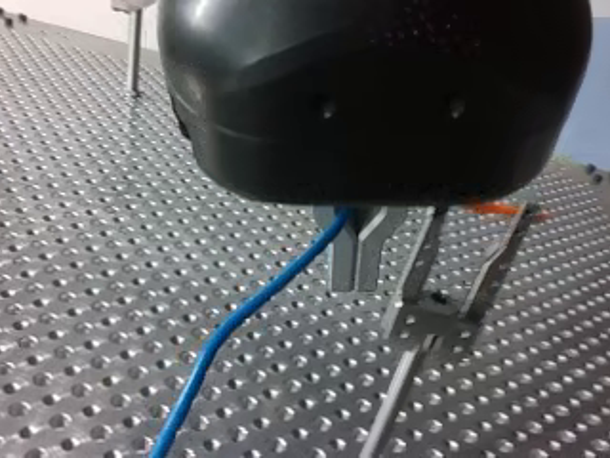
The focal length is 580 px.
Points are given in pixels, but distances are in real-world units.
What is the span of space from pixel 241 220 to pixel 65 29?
1.518 feet

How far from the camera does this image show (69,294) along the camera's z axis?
1.125 ft

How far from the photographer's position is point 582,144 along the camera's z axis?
2.551 ft

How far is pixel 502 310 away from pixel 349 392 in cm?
15.8

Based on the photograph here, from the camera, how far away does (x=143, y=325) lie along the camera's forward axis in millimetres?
332

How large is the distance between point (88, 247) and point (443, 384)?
0.242m

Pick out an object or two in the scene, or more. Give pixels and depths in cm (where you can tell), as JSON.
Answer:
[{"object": "blue cable", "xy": [254, 306]}, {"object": "thin post", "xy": [395, 403], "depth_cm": 22.4}]

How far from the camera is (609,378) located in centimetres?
38.1

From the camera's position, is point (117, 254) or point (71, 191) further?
point (71, 191)

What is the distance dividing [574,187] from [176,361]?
0.527m

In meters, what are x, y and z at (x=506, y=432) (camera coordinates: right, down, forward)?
(0.112, 0.114, 0.321)

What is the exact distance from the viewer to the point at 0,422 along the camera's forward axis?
26.2 cm

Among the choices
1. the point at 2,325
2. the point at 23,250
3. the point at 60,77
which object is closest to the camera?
the point at 2,325

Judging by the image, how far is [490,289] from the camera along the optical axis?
192mm

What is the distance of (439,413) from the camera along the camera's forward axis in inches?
12.69

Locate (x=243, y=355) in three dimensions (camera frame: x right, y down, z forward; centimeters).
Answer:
(-3.5, 7.3, 33.0)

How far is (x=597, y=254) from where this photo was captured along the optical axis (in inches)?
20.82

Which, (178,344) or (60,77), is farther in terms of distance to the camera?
(60,77)
